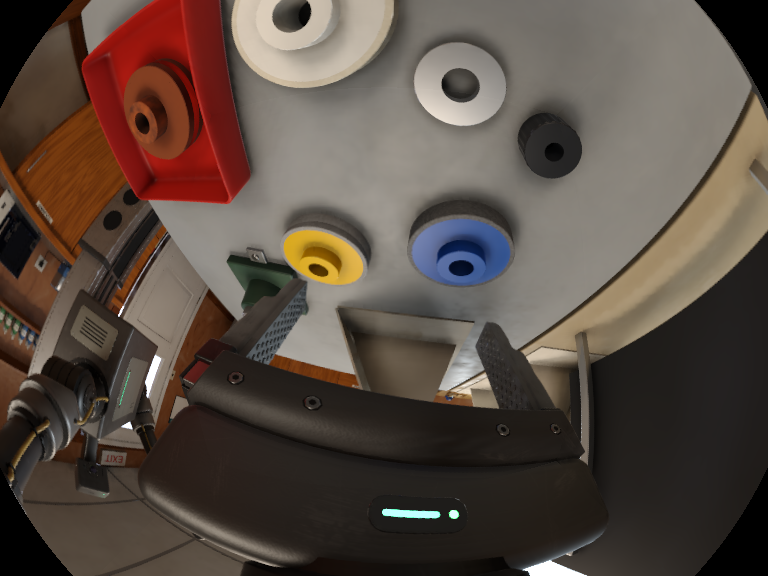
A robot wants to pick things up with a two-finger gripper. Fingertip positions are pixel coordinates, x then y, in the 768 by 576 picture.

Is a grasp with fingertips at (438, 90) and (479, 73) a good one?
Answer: No

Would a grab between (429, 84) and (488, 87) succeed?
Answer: No

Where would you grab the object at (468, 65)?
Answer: [[400, 101], [520, 68]]

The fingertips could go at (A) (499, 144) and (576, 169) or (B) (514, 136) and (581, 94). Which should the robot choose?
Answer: A

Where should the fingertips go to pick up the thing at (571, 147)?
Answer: [[511, 167], [581, 116]]

